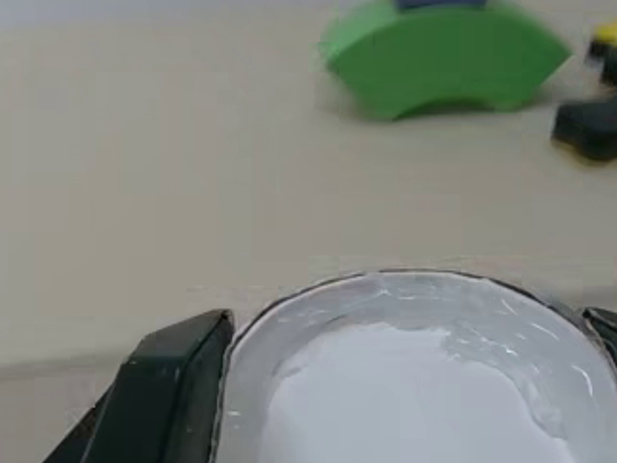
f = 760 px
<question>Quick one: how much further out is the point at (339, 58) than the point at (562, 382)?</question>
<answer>30.6 cm.</answer>
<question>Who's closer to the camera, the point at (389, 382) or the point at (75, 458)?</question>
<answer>The point at (75, 458).</answer>
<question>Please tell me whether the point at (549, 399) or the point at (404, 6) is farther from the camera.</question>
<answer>The point at (404, 6).</answer>
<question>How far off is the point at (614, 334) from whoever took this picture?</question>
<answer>9.2 cm.</answer>
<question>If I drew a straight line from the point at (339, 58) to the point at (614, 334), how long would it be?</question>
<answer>31.8 cm.</answer>
